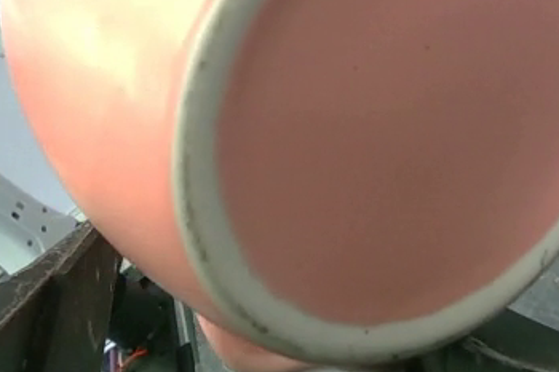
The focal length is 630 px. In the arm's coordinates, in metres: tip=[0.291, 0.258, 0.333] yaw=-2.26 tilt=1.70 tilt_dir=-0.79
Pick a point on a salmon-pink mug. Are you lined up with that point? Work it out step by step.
Salmon-pink mug: at (321, 31)
Spot straight below the gripper: below the image
Error right in the image: about 0.055 m
Error up in the image: about -0.049 m, ignoring height (the point only appears above the landing spot because of the viewpoint)
Image right, in the arm's axes = (cos(yaw), sin(yaw)) = (cos(-2.26), sin(-2.26)) = (-0.636, -0.772)
Image up, in the arm's axes = (-sin(yaw), cos(yaw)) = (0.772, -0.636)
Move = error right * image right + error up * image up = 0.055 * (-0.636, -0.772) + (-0.049) * (0.772, -0.636) = (-0.073, -0.011) m
Goal = tip + move = (0.291, 0.258) + (-0.073, -0.011) = (0.218, 0.247) m
Distance to move = sqrt((-0.073)^2 + (-0.011)^2) = 0.074 m
Lined up (within 0.02 m)? 0.074 >= 0.02, so no
